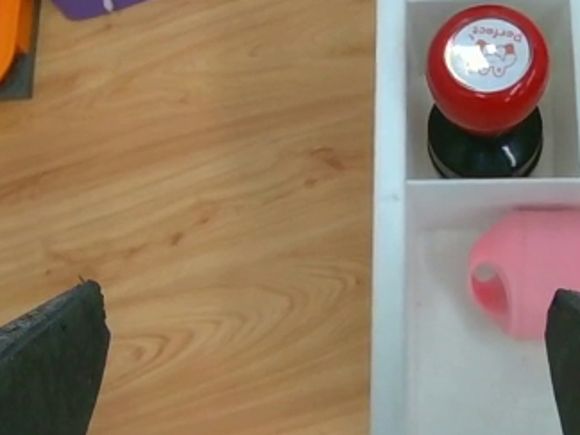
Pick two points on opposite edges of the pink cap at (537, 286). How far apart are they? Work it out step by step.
True size ≈ 3.9 cm
Edge pixels: (537, 210), (537, 337)
Size in the image = 337 - 210 = 127 px
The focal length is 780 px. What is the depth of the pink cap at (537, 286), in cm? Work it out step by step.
Distance from the camera = focal length × true size / size in the image = 780 × 3.9 / 127 = 24.0 cm
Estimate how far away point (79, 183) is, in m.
0.54
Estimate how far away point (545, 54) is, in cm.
22.0
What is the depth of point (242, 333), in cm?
49.2
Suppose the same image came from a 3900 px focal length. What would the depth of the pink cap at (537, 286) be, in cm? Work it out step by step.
Distance from the camera = focal length × true size / size in the image = 3900 × 3.9 / 127 = 119.8 cm
